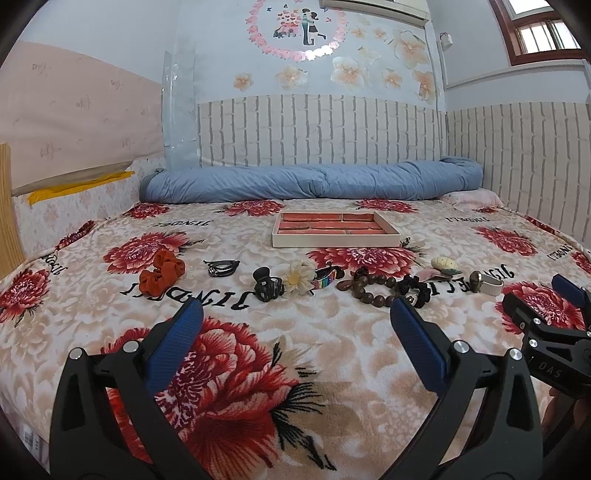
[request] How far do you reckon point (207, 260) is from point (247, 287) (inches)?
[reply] 5.7 in
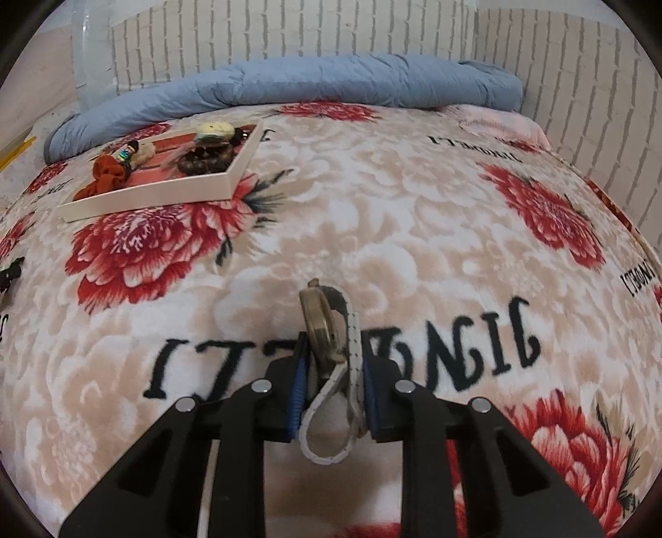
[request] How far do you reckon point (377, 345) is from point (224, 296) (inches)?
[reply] 4.4 in
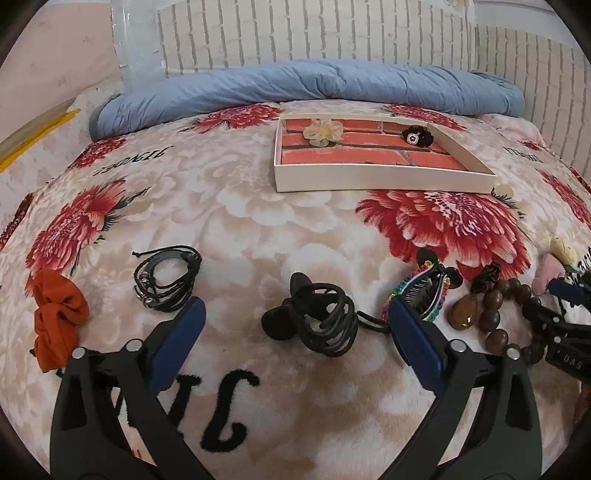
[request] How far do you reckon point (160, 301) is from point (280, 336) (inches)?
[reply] 3.8 in
